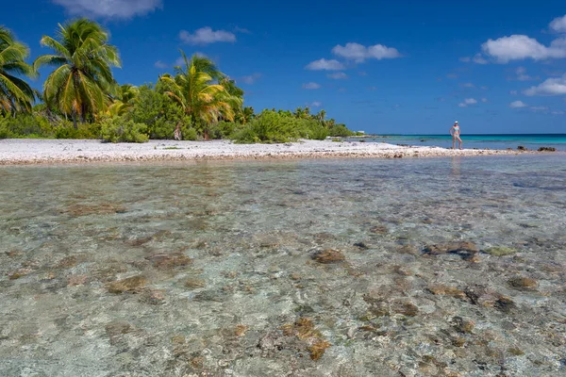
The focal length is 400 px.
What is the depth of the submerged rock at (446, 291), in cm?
342.6
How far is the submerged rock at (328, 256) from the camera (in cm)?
437.5
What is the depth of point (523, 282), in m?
3.60
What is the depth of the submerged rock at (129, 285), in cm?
356.1
